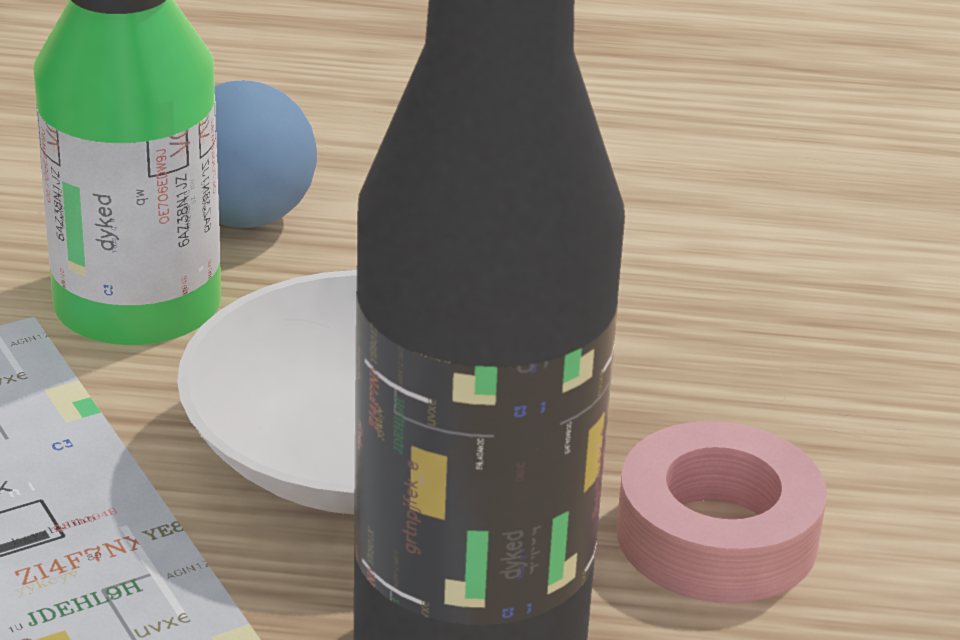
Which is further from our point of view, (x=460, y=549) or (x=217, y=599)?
(x=217, y=599)

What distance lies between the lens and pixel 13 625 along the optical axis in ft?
1.880

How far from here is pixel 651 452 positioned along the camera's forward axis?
2.016 feet

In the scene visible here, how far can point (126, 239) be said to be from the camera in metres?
0.659

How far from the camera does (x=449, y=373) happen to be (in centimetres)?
48.2

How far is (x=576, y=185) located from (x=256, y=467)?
158 millimetres

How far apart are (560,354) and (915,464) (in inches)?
7.86

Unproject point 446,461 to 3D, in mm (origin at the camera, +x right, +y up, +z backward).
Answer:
(-8, -32, -495)

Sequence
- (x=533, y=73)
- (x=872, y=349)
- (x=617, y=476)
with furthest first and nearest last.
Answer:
1. (x=872, y=349)
2. (x=617, y=476)
3. (x=533, y=73)

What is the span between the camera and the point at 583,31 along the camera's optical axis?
2.861 feet

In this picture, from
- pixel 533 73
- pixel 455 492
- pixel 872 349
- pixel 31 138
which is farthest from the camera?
pixel 31 138

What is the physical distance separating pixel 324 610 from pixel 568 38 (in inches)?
7.58

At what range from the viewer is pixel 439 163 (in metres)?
0.464

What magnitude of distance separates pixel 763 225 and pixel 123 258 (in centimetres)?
22.5

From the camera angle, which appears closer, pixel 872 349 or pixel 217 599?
pixel 217 599

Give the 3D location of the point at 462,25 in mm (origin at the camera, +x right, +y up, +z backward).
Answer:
(-4, 61, -452)

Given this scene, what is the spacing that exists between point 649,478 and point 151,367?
0.164m

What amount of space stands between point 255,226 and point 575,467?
0.830 ft

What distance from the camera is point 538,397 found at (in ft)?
1.597

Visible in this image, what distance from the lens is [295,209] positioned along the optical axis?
75.1 cm

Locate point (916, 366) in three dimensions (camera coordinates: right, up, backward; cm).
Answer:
(13.7, -1.5, -68.8)

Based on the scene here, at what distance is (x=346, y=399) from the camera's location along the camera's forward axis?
2.149 ft
